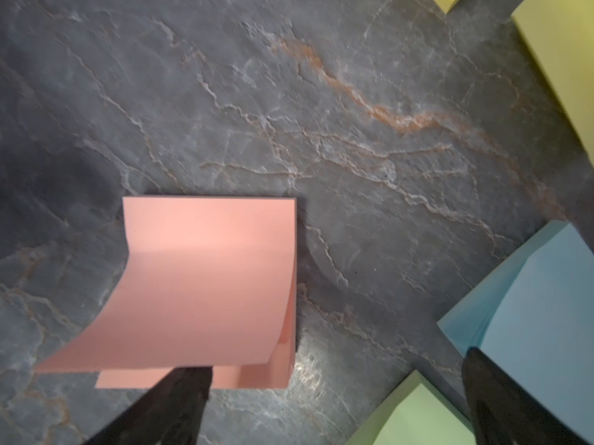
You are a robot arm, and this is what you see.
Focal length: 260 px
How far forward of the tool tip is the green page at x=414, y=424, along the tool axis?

Estimated 9 millimeters.

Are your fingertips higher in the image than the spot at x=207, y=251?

No.

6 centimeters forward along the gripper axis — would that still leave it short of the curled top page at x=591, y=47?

yes

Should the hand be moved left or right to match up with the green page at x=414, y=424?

It's right for the green page at x=414, y=424.

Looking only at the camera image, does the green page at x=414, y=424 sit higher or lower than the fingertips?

The green page at x=414, y=424 is lower in the camera image.

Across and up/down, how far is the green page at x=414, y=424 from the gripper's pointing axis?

Aligning the claw with the green page at x=414, y=424 in the gripper frame takes 38 millimeters right and 52 millimeters down.

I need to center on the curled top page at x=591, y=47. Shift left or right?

I'd say right.

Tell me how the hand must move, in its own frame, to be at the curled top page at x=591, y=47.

Shift 120 millimeters right, 99 millimeters up and 82 millimeters forward.

